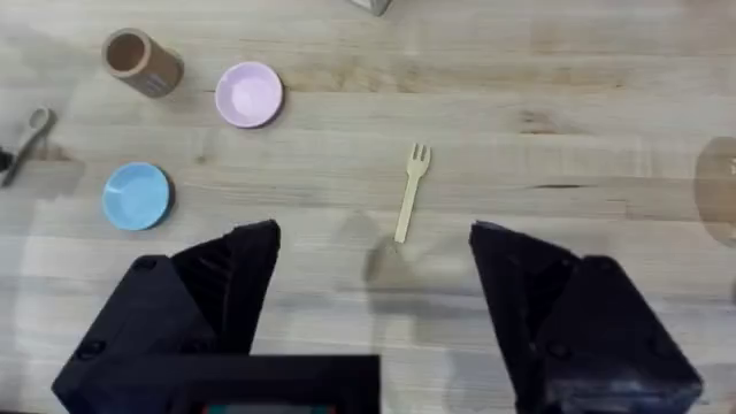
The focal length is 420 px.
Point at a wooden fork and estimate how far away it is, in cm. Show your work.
Position in the image: (409, 189)
Edge pixels: (394, 240), (423, 145)
Size in pixels = √((423 - 394)² + (240 - 145)²) = 99 px
Actual size ≈ 11.0 cm
Distance from the camera = focal length · actual size / size in pixels = 420 · 11.0 / 99 = 46.7 cm
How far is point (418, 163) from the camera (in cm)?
46.4
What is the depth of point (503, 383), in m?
0.432
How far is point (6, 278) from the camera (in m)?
0.492
